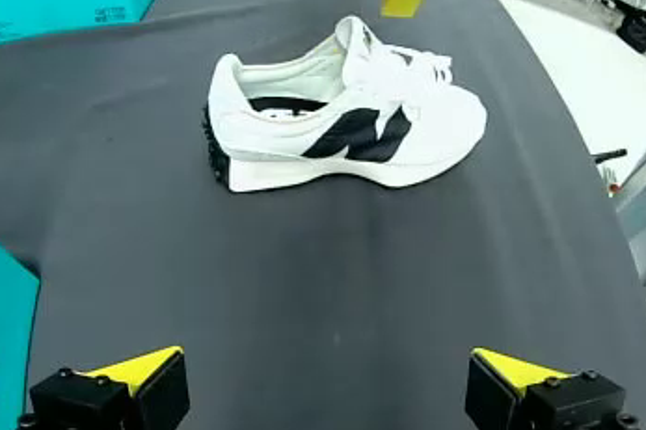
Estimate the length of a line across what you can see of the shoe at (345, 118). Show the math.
Physical size ≈ 14.3 cm
Edges: (342, 19), (348, 174)
Apparent size = √((348 - 342)² + (174 - 19)²) = 155 px
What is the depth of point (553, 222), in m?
0.395
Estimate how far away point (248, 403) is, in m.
0.267
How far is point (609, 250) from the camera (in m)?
0.387
